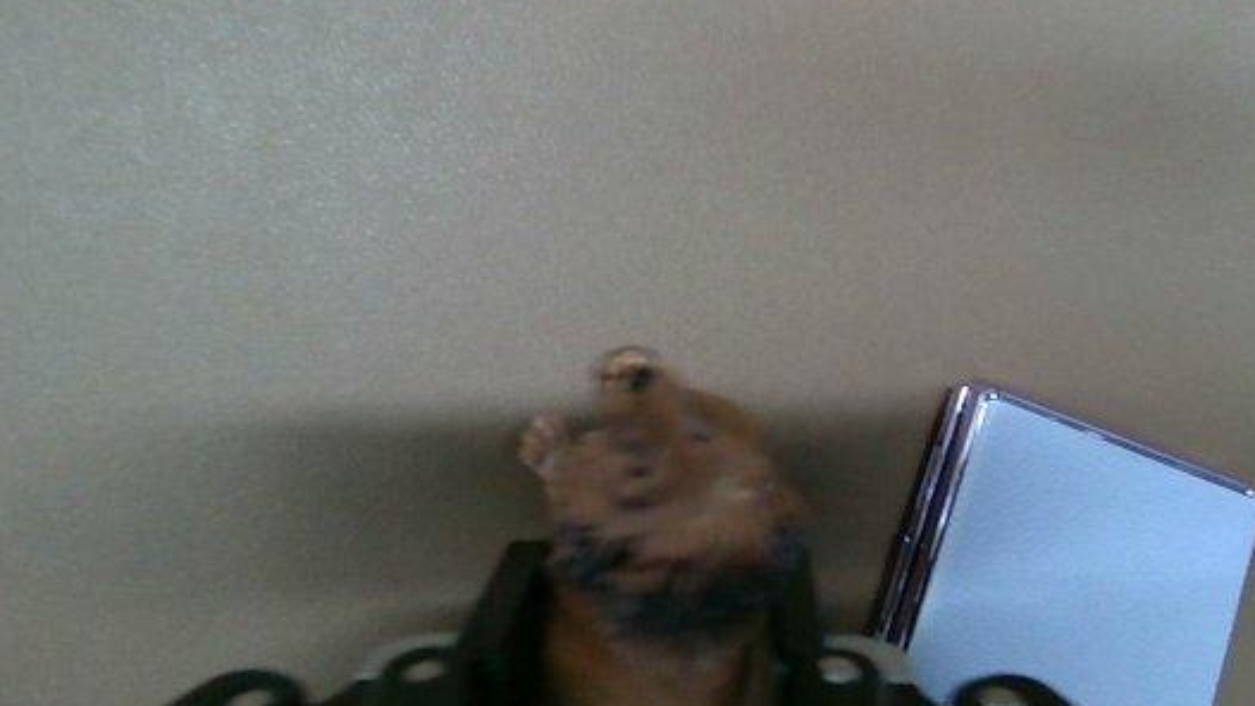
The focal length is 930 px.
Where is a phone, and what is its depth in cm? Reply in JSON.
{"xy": [1074, 559], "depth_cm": 18.3}
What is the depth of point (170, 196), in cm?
16.4
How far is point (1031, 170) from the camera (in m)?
0.20
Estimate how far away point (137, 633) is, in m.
0.16
